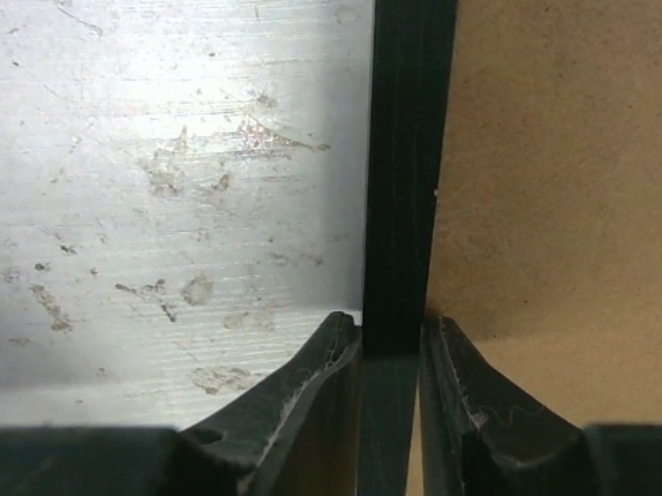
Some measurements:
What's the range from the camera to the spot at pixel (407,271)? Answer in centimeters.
Approximately 14.0 cm.
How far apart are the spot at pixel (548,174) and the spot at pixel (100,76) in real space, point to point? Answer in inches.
Approximately 3.9 in.
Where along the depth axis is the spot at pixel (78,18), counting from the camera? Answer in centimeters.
Approximately 12.2 cm.
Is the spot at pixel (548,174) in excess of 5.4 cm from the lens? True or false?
True.
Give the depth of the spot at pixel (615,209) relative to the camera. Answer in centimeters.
Approximately 13.0 cm.
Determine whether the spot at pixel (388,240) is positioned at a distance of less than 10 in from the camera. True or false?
True.
